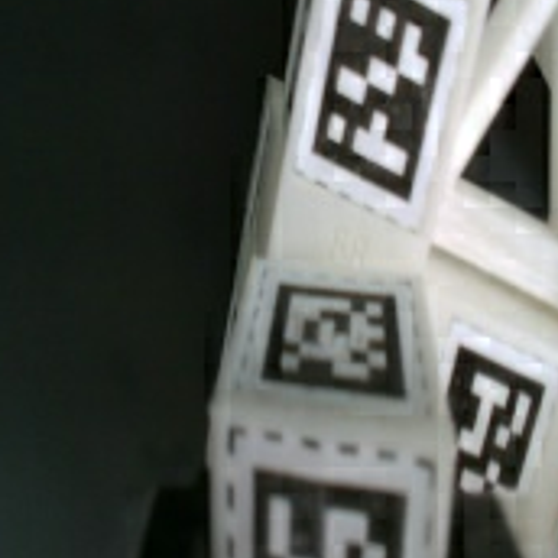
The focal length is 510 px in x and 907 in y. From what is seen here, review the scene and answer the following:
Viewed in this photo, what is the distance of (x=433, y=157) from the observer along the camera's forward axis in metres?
0.092

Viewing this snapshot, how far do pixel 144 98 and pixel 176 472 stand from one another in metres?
0.089

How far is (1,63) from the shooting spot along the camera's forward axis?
0.184 metres

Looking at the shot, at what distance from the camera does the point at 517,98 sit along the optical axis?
19.1 cm

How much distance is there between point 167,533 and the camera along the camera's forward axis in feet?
0.236

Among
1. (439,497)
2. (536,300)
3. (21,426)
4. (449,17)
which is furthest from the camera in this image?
(21,426)

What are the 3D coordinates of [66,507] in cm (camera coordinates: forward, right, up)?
(22.0, -8.9, -5.4)

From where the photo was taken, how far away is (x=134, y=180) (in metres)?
0.194

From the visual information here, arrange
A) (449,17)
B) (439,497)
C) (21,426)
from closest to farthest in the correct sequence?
(439,497) < (449,17) < (21,426)

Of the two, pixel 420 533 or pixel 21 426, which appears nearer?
pixel 420 533

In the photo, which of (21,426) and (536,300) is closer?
(536,300)

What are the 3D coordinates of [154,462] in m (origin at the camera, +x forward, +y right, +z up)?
(0.218, -0.052, -0.043)

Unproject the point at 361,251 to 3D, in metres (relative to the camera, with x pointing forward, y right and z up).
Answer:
(0.095, 0.015, 0.003)

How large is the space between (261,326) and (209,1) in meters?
0.123

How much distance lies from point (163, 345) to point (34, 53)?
0.077 meters

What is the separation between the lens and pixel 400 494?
62 millimetres

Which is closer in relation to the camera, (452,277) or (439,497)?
(439,497)

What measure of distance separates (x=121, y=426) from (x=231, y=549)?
6.28 inches

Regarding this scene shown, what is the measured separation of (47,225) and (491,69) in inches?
6.38

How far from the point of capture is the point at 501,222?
0.347 ft

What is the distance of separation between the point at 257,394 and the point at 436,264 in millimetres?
54

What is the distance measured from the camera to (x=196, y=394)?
0.212 m

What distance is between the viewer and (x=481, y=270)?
0.108 meters
